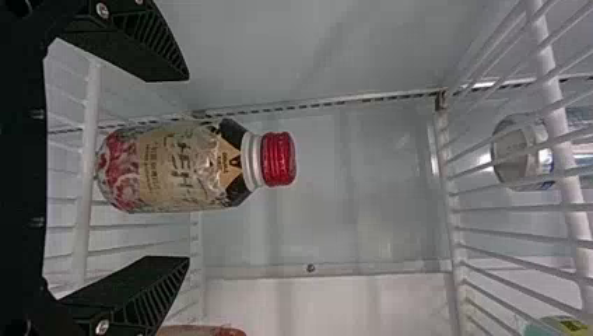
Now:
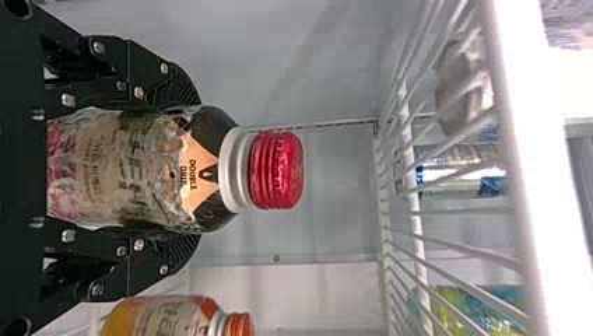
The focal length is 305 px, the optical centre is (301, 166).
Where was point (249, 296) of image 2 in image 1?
[276, 317]
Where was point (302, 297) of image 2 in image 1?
[346, 319]
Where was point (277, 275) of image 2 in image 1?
[313, 290]
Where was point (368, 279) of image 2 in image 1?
[433, 295]
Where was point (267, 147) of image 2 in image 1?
moved
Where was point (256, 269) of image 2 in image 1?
[285, 282]
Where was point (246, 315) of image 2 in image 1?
out of view
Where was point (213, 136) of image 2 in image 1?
moved
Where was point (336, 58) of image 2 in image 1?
out of view
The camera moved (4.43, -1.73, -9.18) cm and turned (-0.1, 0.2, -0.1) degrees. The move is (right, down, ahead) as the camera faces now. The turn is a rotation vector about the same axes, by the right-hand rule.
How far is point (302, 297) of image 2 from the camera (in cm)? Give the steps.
In image 1: (346, 319)
Lens distortion: small
Corrected for the turn = (346, 319) rotated by (0.1, -0.2, 0.1) degrees = (345, 318)
Shift in x = 345 - 302 = 43 px
Pixels from centre = 345 - 301 = 44 px
Depth = (focal length · move right - pixels from centre · move ahead) / shift = (305 · 4.43 - 44 · (-9.18)) / 43 = (1351.15 - (-403.92)) / 43 = 1755.07 / 43 = 40.8 cm
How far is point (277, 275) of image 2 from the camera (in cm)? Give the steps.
In image 1: (313, 290)
Lens distortion: small
Corrected for the turn = (313, 290) rotated by (0.1, -0.2, 0.1) degrees = (312, 289)
Shift in x = 312 - 277 = 35 px
Pixels from centre = 312 - 301 = 11 px
Depth = (focal length · move right - pixels from centre · move ahead) / shift = (305 · 4.43 - 11 · (-9.18)) / 35 = (1351.15 - (-100.98)) / 35 = 1452.13 / 35 = 41.5 cm
